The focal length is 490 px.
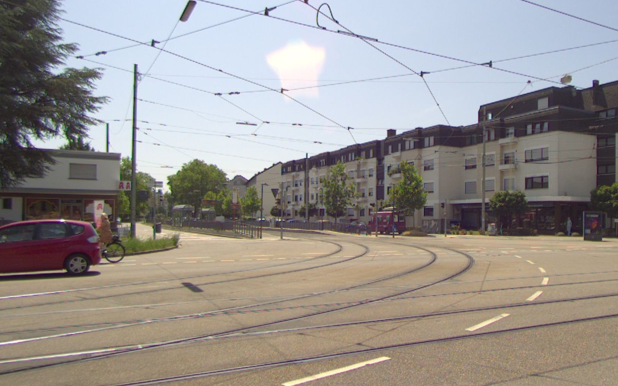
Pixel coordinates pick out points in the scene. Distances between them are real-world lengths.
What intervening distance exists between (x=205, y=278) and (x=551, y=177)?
4488 centimetres

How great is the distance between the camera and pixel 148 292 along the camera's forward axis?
990 cm

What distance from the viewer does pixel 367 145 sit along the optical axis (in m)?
73.0

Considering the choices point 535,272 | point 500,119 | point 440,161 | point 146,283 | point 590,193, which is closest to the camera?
point 146,283

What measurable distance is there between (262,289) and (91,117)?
1068 inches

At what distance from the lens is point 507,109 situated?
56973 mm

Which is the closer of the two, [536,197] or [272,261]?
[272,261]

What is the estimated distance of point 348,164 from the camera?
7703 centimetres

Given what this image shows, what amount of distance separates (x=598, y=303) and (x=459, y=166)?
53.4 metres

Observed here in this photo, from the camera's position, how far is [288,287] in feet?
35.5

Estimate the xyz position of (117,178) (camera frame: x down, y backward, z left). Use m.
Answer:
(-1.21, -45.93, 17.24)

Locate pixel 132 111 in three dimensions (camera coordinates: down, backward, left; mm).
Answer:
(-5336, -34939, 12002)

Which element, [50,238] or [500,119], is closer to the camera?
[50,238]

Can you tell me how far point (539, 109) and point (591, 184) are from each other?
9.58m

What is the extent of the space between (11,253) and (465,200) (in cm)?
5079

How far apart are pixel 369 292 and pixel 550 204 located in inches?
1904

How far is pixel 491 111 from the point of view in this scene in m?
59.5

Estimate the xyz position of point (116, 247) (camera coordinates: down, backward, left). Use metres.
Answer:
(1.49, -14.42, 5.45)

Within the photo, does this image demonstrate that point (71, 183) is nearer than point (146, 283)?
No

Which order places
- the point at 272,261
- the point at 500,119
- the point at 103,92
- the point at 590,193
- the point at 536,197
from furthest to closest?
the point at 500,119
the point at 536,197
the point at 590,193
the point at 103,92
the point at 272,261

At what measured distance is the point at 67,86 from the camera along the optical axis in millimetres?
29904

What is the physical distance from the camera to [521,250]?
21.4 metres

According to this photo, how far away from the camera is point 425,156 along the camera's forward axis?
6085cm
